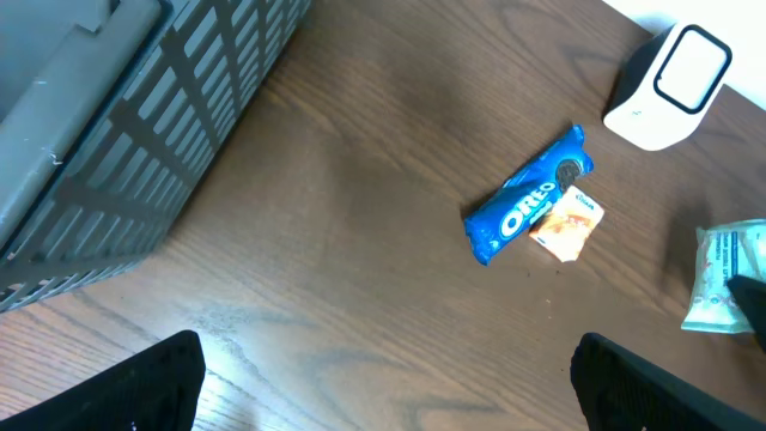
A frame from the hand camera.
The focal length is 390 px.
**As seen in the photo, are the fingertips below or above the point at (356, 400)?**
above

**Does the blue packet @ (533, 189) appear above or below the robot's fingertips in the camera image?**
above

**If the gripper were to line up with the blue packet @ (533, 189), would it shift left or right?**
right

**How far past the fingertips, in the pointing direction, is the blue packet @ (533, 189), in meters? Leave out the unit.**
0.314

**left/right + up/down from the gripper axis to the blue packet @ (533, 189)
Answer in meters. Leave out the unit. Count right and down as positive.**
(0.157, 0.084)

